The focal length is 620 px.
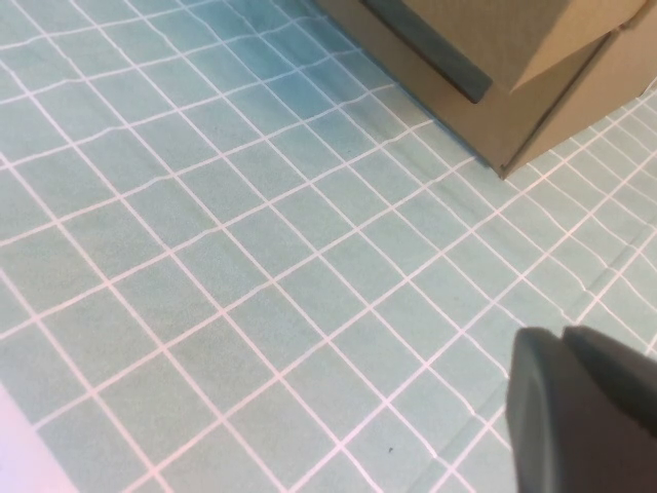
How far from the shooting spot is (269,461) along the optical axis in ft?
0.989

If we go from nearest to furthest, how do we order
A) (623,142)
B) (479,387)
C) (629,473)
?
(629,473) → (479,387) → (623,142)

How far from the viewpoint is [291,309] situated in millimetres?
360

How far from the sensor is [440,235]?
44.0 cm

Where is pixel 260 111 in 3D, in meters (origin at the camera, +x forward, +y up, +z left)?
(0.460, 0.105, 0.044)

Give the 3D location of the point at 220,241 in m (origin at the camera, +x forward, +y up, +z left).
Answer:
(0.374, 0.007, 0.060)

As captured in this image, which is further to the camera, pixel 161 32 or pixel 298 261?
pixel 161 32

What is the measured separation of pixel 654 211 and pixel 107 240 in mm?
459

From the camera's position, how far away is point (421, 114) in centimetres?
52.4

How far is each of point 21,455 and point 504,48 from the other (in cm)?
31.1

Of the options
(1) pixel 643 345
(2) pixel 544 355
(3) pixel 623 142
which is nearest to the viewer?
(2) pixel 544 355

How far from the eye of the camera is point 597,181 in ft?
1.803

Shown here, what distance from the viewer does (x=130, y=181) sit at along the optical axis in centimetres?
38.1

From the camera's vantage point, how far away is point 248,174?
41.6 centimetres

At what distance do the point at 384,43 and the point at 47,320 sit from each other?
1.190ft

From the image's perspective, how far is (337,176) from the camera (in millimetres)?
444

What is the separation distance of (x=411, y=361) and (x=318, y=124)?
20.1cm

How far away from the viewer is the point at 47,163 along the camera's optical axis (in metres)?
0.369

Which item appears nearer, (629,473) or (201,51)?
(629,473)

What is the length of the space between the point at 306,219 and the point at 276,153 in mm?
61

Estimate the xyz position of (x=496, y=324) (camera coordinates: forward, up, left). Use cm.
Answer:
(40.5, -4.6, -11.4)

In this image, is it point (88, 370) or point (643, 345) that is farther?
point (643, 345)

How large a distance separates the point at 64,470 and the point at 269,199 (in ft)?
0.670
